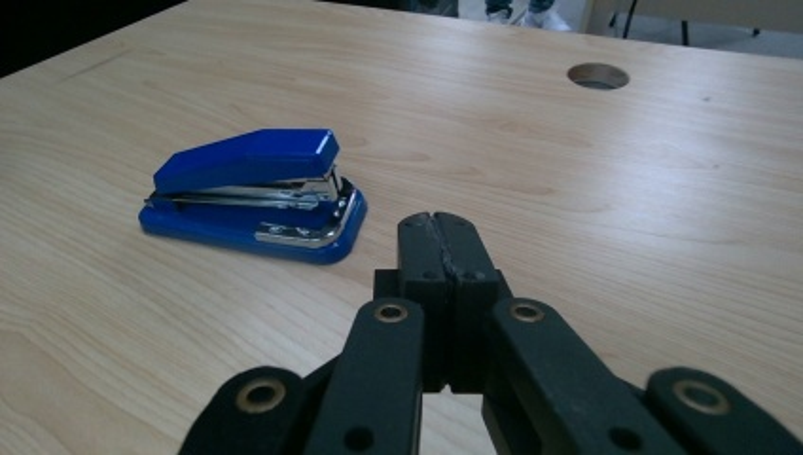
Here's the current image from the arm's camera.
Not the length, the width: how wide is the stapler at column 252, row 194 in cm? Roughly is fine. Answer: It measures about 7 centimetres.
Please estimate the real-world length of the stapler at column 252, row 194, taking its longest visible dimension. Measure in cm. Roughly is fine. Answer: Looks like 12 centimetres.
